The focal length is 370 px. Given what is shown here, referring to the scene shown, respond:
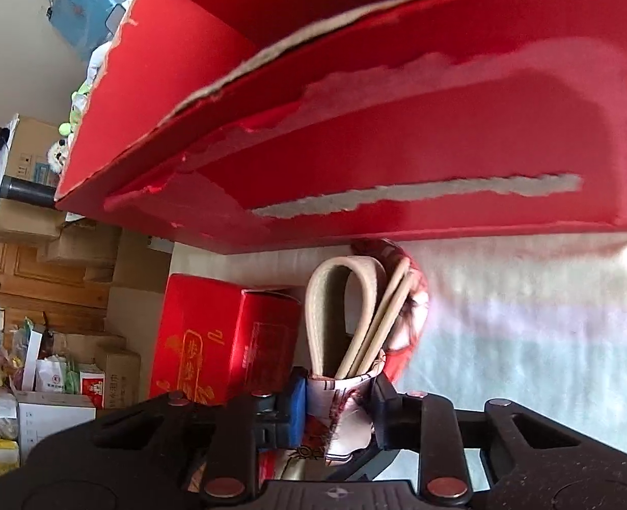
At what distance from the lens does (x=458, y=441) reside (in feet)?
0.217

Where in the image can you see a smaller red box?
(216, 341)

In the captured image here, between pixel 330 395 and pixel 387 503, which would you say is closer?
pixel 387 503

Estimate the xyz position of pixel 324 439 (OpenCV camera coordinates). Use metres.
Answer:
(0.003, 0.061, 0.115)

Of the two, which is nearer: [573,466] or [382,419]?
[573,466]

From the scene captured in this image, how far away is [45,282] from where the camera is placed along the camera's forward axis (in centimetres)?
167.0

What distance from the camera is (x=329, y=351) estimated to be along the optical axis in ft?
0.416

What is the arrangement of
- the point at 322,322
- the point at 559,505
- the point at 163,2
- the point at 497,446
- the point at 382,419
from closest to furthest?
the point at 559,505 < the point at 497,446 < the point at 382,419 < the point at 322,322 < the point at 163,2

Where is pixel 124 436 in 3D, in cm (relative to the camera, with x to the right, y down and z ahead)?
(-4.2, 3.8, 6.8)

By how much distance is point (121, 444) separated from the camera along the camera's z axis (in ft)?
0.220

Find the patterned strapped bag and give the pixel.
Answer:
(353, 341)

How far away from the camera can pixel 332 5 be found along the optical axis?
0.215 meters

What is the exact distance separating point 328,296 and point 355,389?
35 mm

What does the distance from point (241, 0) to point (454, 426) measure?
268 millimetres

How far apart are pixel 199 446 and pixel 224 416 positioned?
0.042 ft

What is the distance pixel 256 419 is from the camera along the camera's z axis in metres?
0.087

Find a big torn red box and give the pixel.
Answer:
(440,122)

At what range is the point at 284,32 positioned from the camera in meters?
0.243

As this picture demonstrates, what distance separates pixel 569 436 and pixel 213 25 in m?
0.293

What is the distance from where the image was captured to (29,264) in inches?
63.45

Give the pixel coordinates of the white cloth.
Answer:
(567,321)
